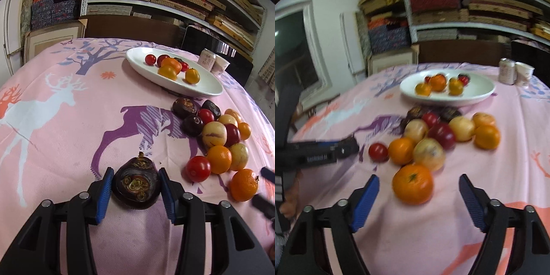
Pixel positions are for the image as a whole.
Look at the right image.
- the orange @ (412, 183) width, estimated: 4.3 cm.
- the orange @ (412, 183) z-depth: 12.3 cm.
